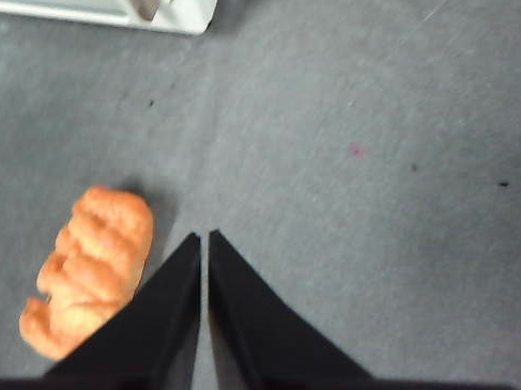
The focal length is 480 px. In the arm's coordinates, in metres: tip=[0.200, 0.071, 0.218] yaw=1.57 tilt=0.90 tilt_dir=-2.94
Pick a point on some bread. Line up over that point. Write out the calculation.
Bread: pixel (90, 277)
Where the gripper would land: (279, 335)
Gap right in the image ~ -0.107 m
Gap up in the image ~ 0.030 m
Image right, in the arm's axes = (cos(yaw), sin(yaw)) = (cos(1.57), sin(1.57)) = (0.001, 1.000)
Image up, in the arm's axes = (-sin(yaw), cos(yaw)) = (-1.000, 0.001)
Move = gap right * image right + gap up * image up = -0.107 * (0.001, 1.000) + 0.030 * (-1.000, 0.001) = (-0.030, -0.107) m
Target = tip + move = (0.200, 0.071) + (-0.030, -0.107) = (0.170, -0.036) m
Length of the move = sqrt((-0.030)**2 + (-0.107)**2) = 0.111 m
Lined up before the move (within 0.02 m)? 0.111 >= 0.02, so no
